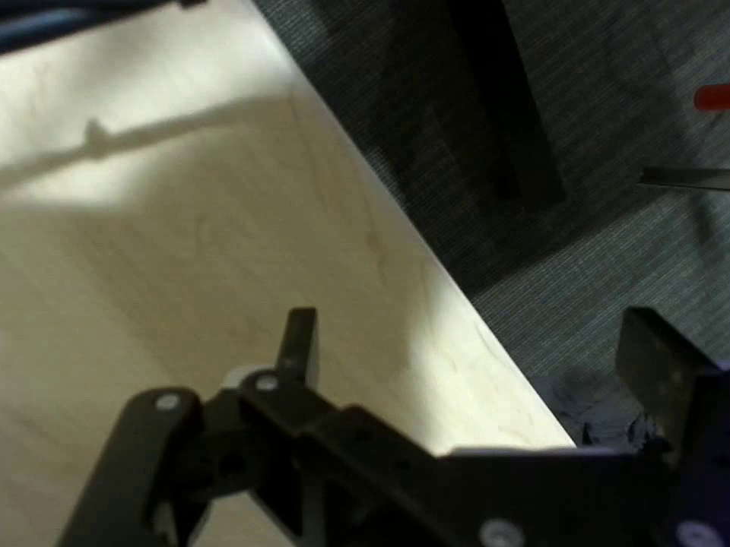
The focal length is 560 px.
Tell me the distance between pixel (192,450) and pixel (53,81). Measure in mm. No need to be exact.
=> 198 millimetres
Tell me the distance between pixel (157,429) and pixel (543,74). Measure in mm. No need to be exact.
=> 1138 millimetres
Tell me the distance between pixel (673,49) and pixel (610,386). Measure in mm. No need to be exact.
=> 727 millimetres
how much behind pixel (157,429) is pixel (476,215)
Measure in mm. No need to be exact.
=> 1037 millimetres
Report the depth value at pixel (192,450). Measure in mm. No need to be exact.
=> 106 millimetres
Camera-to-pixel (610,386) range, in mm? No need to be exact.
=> 1274 millimetres
